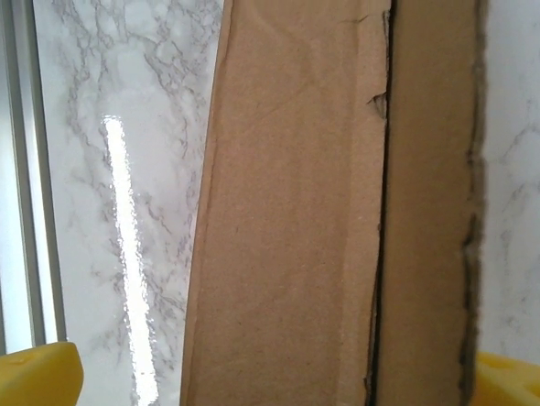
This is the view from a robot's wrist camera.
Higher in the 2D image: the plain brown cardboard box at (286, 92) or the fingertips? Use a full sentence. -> The plain brown cardboard box at (286, 92) is higher in the 2D image.
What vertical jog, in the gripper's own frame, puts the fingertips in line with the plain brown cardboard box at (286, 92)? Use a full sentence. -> The gripper's vertical error to the plain brown cardboard box at (286, 92), expressed in its own frame, is 6.3 cm up.
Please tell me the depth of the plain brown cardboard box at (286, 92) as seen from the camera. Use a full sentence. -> The plain brown cardboard box at (286, 92) is at a depth of 10.1 cm.
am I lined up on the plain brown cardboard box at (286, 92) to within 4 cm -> No.
